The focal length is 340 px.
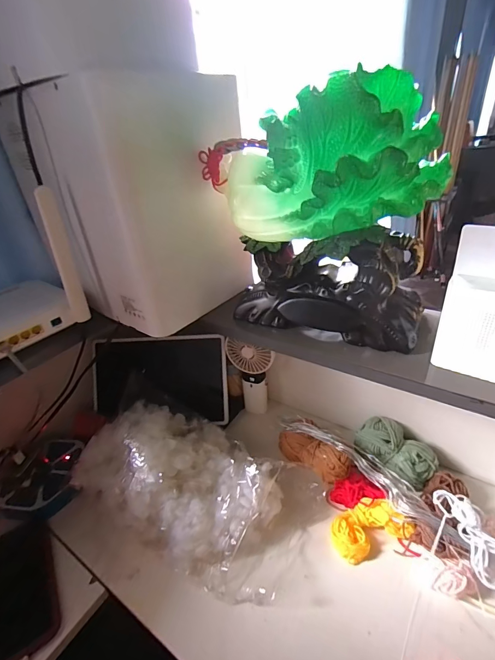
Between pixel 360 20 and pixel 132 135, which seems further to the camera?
pixel 360 20

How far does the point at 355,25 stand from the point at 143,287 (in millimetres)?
1256

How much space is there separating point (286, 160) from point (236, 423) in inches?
18.48

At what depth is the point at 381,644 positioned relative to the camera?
0.350 meters

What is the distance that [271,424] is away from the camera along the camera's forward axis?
62.4cm

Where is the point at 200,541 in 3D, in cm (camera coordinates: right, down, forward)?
(-5.8, 26.0, 41.7)

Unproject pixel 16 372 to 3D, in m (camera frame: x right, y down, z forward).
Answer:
(-0.278, 0.051, 0.407)

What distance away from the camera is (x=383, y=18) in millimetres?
1125

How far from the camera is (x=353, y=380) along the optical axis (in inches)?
23.98

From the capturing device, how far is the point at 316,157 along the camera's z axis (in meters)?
0.305

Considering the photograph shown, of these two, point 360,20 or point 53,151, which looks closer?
point 53,151

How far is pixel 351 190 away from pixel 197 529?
419mm

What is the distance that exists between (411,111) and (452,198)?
8.449 ft

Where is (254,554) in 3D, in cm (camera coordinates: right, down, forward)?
(0.9, 28.5, 43.0)

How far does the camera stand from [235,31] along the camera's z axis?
95.2cm

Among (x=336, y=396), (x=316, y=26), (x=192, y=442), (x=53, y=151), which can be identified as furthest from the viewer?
(x=316, y=26)

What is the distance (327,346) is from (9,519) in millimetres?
535

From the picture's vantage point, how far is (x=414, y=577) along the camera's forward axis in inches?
15.61

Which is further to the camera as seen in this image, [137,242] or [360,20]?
[360,20]

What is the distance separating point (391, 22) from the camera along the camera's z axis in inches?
45.26

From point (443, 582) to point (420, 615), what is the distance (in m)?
0.043

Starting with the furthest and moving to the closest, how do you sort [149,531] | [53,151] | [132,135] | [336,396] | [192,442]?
[336,396] > [192,442] > [149,531] > [53,151] > [132,135]

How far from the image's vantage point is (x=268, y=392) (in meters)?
0.625
